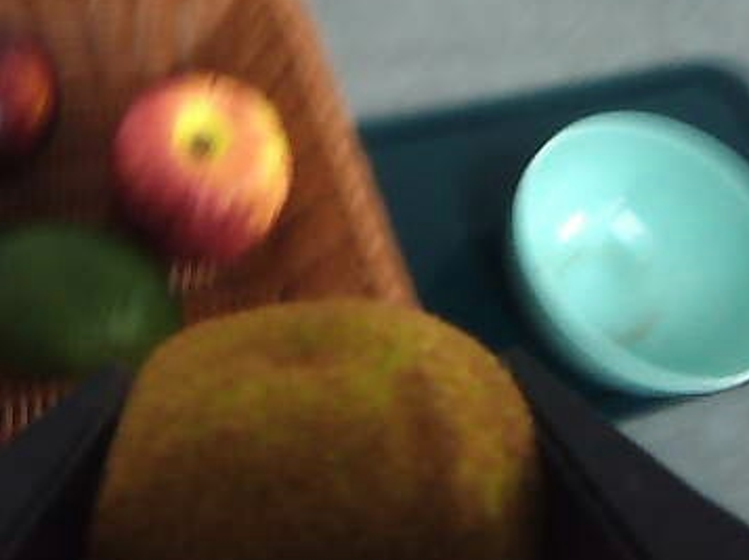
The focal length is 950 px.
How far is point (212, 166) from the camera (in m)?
0.341
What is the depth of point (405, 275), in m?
0.420
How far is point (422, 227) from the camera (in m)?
0.434
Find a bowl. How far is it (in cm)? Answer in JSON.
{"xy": [657, 254], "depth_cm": 44.8}
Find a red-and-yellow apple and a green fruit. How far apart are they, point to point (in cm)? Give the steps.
Red-and-yellow apple: pixel (200, 143), depth ~ 34.5 cm
Green fruit: pixel (51, 296), depth ~ 32.1 cm
Offset across the image ~ 7.0 cm
Depth offset = 34.5 - 32.1 = 2.4 cm
Straight-line distance = sqrt(offset across the image**2 + depth offset**2) = sqrt(7.0**2 + 2.4**2) = 7.4 cm
